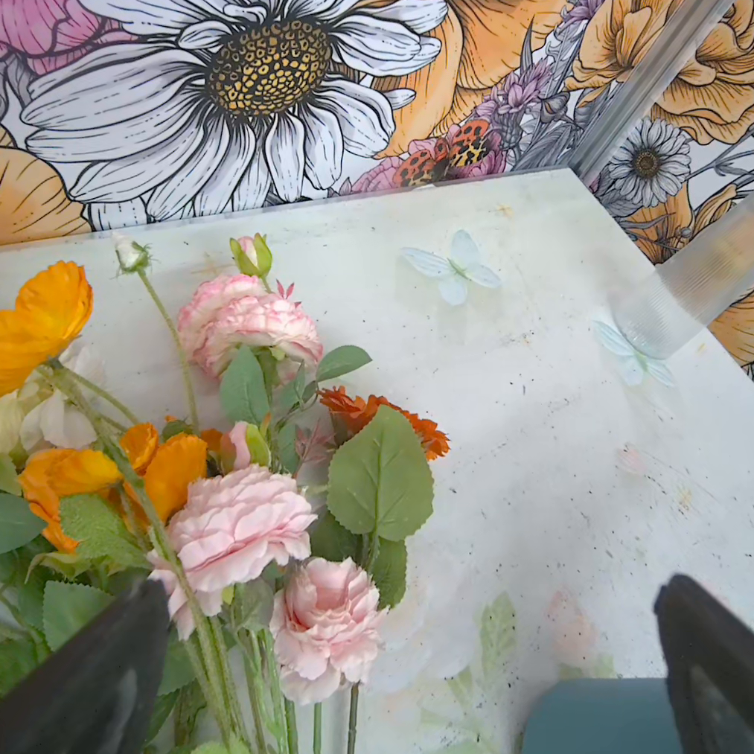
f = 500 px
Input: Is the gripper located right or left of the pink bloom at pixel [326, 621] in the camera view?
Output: Right.
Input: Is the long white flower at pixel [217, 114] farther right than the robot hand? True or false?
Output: False.
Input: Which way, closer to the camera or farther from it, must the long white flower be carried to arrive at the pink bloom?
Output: Closer.
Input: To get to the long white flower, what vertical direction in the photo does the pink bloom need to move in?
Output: Up.
